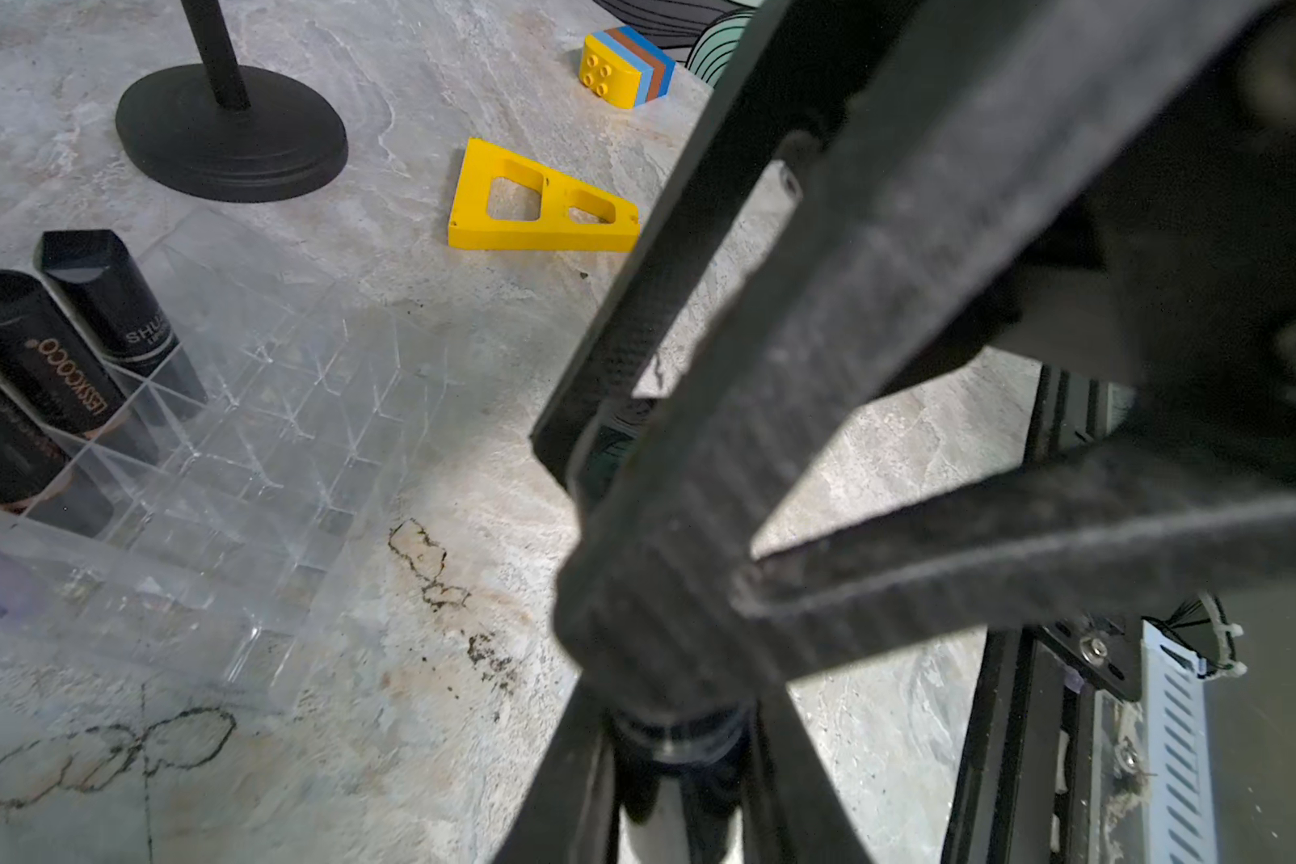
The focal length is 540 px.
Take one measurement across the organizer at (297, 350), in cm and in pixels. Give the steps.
True size: about 19.3 cm
Opposite edges: (68, 647), (284, 246)
Apparent size = sqrt((284 - 68)^2 + (647 - 246)^2) = 455 px
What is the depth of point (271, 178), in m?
0.314
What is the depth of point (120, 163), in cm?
30.0
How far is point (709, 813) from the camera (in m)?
0.072
